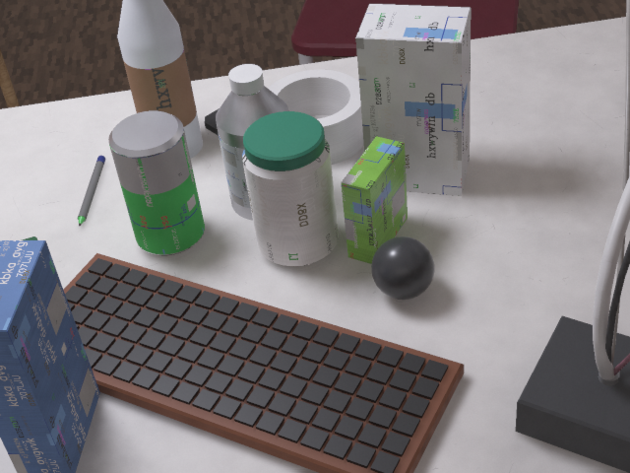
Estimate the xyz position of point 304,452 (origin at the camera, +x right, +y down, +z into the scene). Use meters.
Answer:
(-0.008, 0.159, 0.757)

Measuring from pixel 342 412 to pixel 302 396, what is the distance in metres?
0.034

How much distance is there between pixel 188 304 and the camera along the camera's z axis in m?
0.880

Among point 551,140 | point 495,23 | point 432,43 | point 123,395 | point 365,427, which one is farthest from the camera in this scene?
point 495,23

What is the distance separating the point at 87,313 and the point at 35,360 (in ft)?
0.583

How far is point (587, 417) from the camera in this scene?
0.728 metres

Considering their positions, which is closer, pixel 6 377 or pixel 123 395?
pixel 6 377

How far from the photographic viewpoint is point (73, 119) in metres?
1.140

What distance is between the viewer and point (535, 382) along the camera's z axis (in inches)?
29.72

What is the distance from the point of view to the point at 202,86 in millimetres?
1166

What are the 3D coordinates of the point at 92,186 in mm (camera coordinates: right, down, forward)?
(-223, -50, 1032)

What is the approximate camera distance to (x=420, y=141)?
947 millimetres

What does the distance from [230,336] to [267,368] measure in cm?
4.6

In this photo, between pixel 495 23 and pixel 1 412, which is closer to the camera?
pixel 1 412

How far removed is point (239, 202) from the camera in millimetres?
975

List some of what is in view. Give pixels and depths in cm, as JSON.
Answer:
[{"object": "jar", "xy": [290, 188], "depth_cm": 86.1}, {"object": "box", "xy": [418, 90], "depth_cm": 91.0}]

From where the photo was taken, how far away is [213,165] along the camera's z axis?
1053mm

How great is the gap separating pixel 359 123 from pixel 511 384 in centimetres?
34.1
